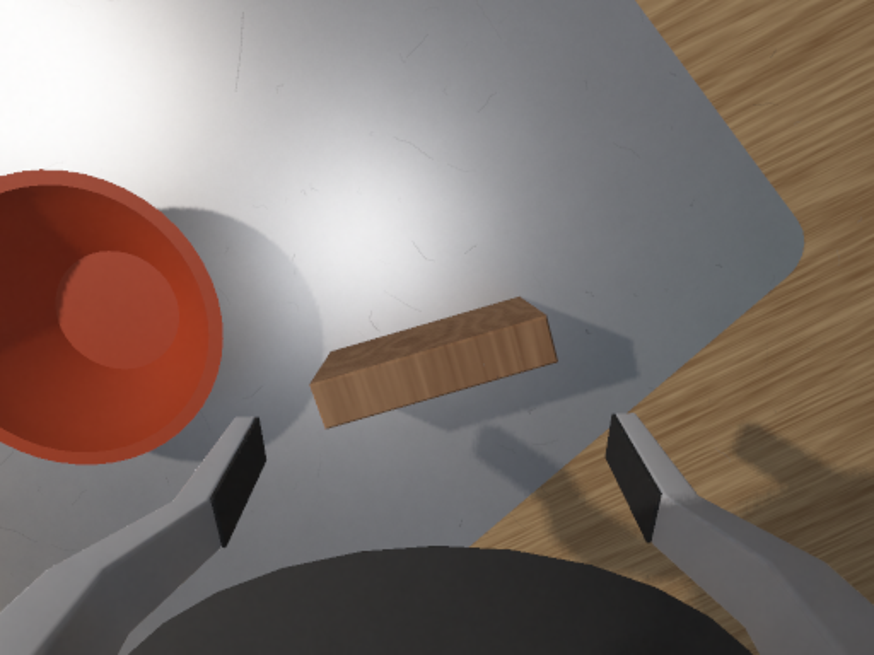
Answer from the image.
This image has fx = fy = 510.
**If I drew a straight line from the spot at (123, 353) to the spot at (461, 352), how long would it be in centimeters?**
12.9

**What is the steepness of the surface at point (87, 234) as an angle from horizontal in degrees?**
48

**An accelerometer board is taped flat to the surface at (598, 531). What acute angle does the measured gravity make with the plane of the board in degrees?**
90

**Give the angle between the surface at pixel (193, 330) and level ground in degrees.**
50

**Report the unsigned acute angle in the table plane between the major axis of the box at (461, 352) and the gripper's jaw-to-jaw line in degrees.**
16

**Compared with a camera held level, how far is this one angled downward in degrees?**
78

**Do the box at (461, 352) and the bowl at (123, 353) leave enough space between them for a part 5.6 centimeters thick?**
no

